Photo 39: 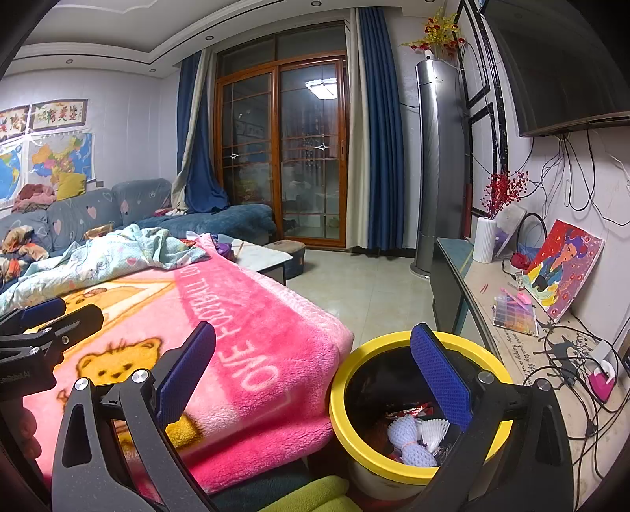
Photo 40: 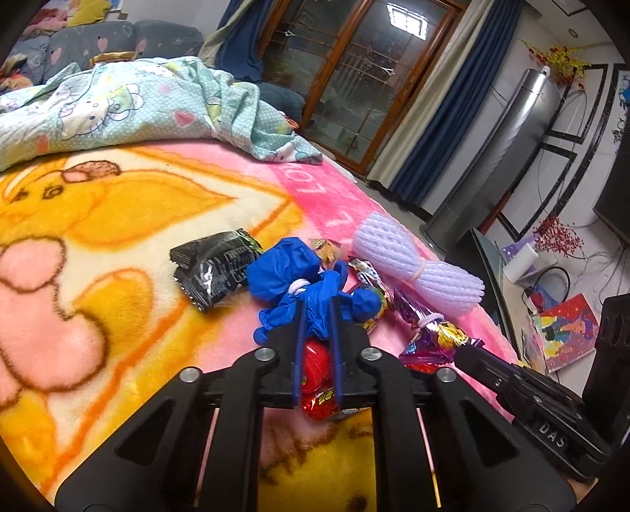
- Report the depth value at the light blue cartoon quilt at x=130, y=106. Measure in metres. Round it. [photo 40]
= 0.2
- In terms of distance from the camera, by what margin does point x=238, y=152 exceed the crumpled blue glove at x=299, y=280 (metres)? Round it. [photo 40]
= 0.2
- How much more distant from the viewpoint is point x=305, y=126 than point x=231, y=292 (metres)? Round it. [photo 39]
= 1.9
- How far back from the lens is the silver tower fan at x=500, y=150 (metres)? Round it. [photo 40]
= 1.2
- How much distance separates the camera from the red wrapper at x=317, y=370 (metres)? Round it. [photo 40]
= 0.1
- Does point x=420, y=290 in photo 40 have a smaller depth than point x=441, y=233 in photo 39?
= Yep.
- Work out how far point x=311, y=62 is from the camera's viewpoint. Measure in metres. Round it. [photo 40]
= 1.9
